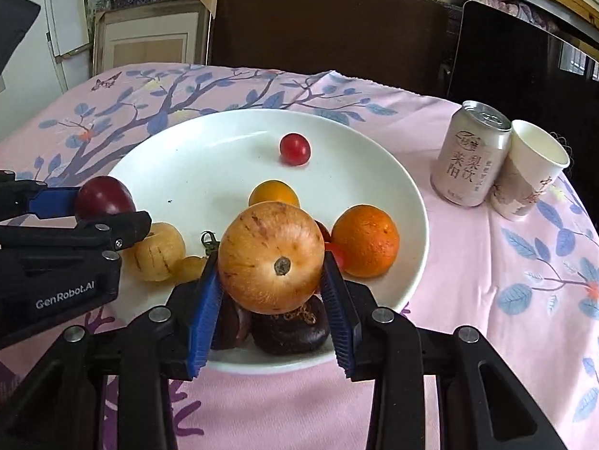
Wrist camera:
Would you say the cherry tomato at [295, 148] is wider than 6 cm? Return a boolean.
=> False
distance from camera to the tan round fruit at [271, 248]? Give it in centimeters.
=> 10 cm
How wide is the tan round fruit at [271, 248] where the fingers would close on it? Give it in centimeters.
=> 4 cm
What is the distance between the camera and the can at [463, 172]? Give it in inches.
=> 9 in
